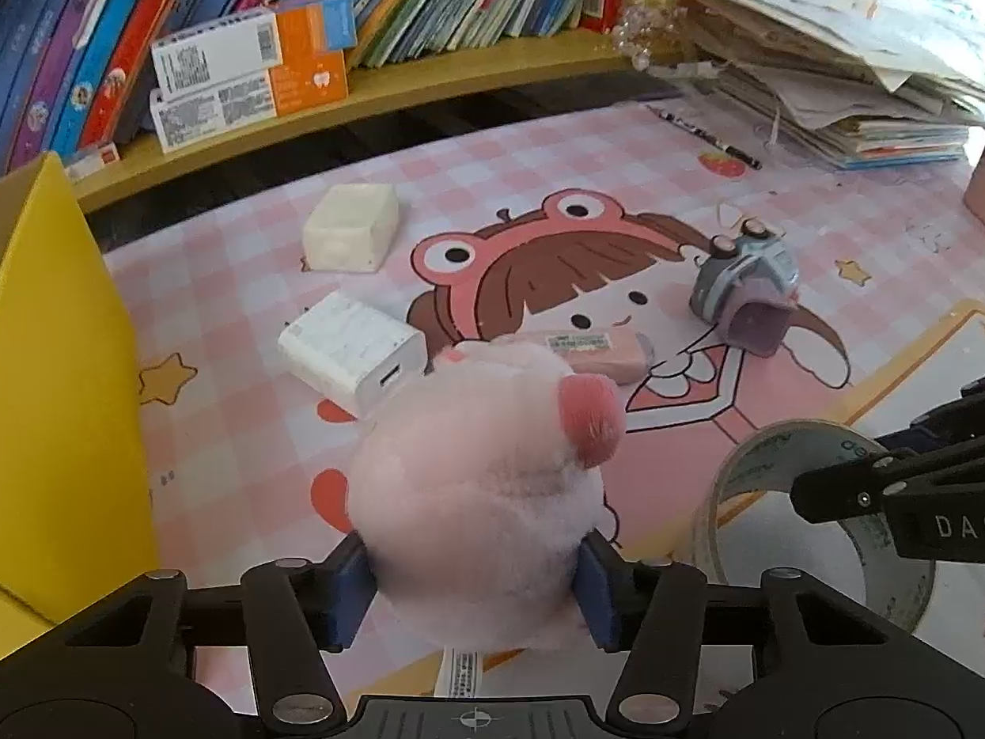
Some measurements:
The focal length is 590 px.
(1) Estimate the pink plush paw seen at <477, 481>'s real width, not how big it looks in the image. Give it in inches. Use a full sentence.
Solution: Edge to edge, the pink plush paw seen at <477, 481> spans 2.4 in.
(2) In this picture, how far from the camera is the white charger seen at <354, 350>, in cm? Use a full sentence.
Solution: Along the camera's viewing axis, the white charger seen at <354, 350> is 23.8 cm out.
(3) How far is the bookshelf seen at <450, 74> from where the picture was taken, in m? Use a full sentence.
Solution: From where the picture was taken, the bookshelf seen at <450, 74> is about 0.425 m away.
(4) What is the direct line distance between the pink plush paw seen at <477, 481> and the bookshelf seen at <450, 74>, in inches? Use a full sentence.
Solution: From the pink plush paw seen at <477, 481> to the bookshelf seen at <450, 74> it is 16.1 in.
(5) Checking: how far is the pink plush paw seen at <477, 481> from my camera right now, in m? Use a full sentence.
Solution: Along the camera's viewing axis, the pink plush paw seen at <477, 481> is 0.122 m out.
